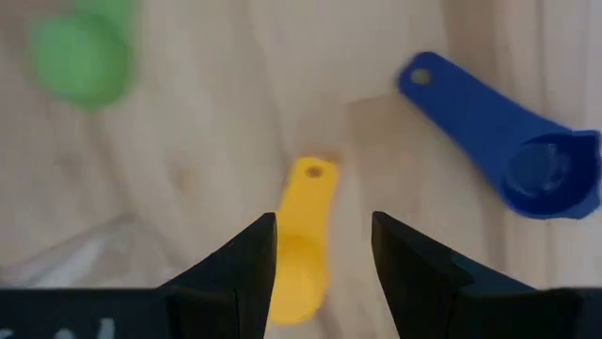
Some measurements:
**Question:** Where is the blue handle located at (536, 158) left-right relative to the gripper fingers, and how far?
a) right 5 in
b) left 5 in
**Answer:** a)

**Question:** How far into the scene is the blue handle located at (536, 158), counting from the camera?
a) 4 in
b) 7 in
**Answer:** b)

